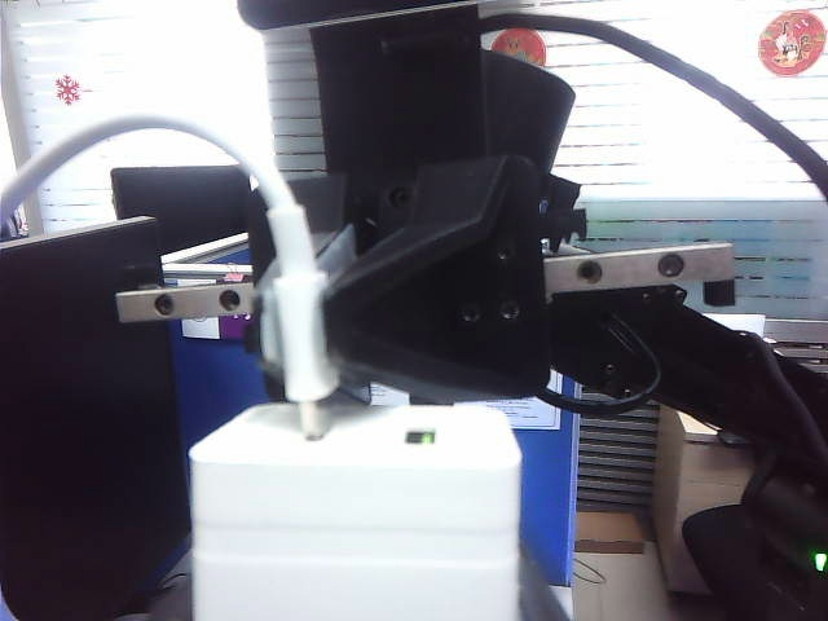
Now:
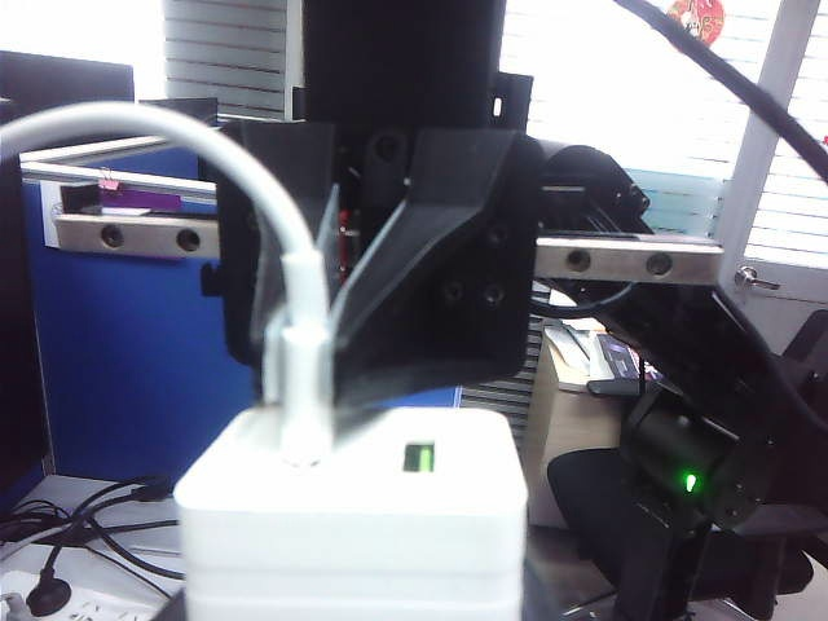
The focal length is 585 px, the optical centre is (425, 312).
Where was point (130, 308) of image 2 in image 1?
[256, 386]
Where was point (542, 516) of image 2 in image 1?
[685, 582]
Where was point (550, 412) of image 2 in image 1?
[679, 467]
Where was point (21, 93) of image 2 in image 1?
[157, 201]
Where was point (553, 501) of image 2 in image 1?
[693, 565]
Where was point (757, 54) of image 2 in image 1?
out of view
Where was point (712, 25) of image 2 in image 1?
[811, 43]
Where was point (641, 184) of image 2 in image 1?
[753, 216]
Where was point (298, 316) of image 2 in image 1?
moved
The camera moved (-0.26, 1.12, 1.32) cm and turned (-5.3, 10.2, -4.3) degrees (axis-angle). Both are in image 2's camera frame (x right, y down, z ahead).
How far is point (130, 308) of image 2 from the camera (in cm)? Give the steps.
Match in image 1: (256, 386)
Lens distortion: small
With the camera's turn undone = (256, 386) rotated by (5.3, -10.2, 4.3) degrees = (134, 317)
Parallax in y = 317 - 308 = 9 px, too small to triangulate
Depth ≈ 77.0 cm
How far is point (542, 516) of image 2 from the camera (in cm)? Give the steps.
Match in image 1: (685, 582)
Lens distortion: small
With the camera's turn undone = (685, 582) rotated by (5.3, -10.2, 4.3) degrees = (545, 519)
Parallax in x = 545 - 542 = 3 px, too small to triangulate
Depth ≈ 212.5 cm
